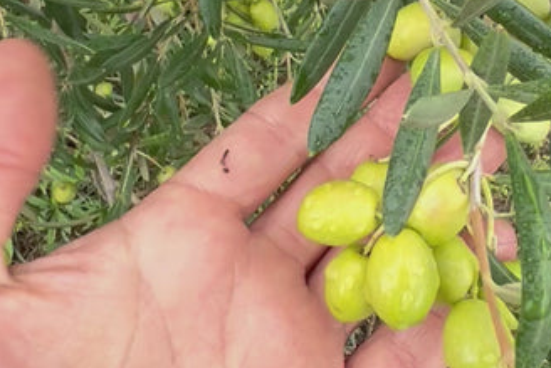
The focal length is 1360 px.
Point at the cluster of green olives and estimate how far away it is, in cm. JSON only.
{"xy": [409, 268], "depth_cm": 32.5}
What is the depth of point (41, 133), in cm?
38.8
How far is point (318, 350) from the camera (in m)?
0.46
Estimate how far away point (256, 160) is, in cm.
48.4
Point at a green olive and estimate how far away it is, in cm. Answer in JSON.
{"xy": [402, 279], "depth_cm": 32.6}
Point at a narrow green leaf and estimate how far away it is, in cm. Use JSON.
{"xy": [533, 268], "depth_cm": 28.5}
